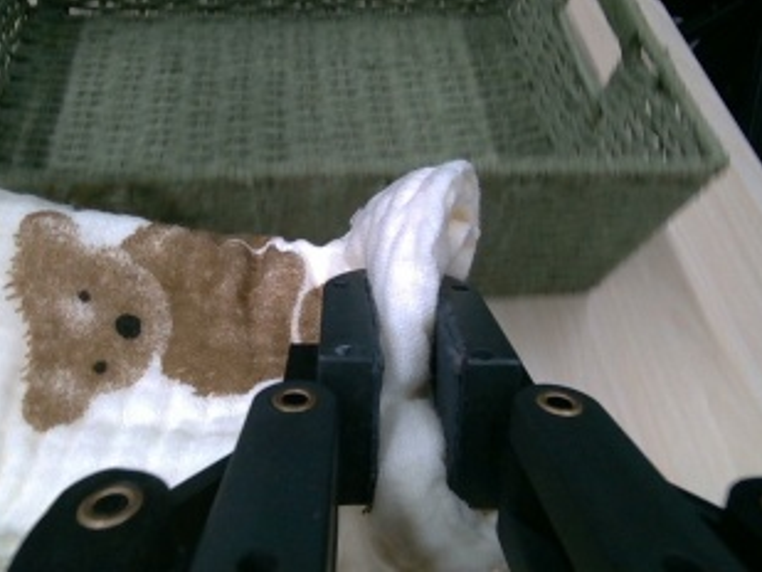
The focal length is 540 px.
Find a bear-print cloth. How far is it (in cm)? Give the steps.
Location: (191, 297)
Edges: (26, 322), (319, 294)
Size in the image = sqrt((319 - 26)^2 + (322 - 294)^2) = 294 px
Real size: about 4.8 cm
Depth = focal length * real size / size in the image = 540 * 4.8 / 294 = 8.8 cm
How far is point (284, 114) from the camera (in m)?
0.38
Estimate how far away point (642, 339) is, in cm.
31.1
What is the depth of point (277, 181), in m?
0.21
